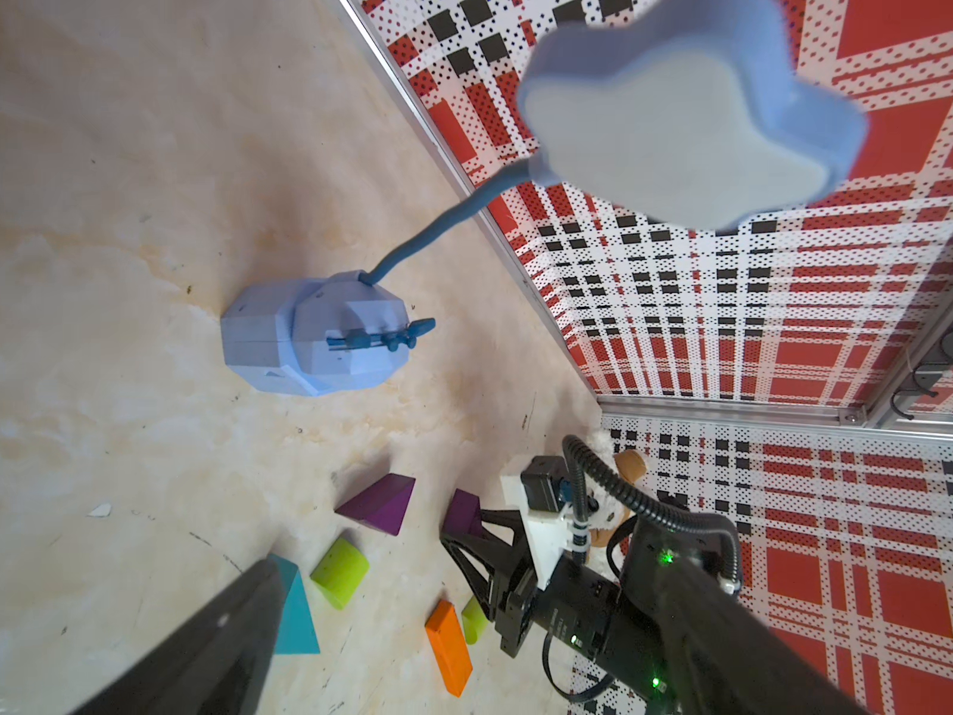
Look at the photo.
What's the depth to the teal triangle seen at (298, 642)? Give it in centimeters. 22.8cm
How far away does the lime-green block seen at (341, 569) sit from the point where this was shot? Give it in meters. 0.275m
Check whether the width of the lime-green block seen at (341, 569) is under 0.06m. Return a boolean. True
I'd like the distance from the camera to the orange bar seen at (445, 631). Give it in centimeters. 37.4cm
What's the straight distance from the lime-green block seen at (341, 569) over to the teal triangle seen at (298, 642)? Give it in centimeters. 5.0cm
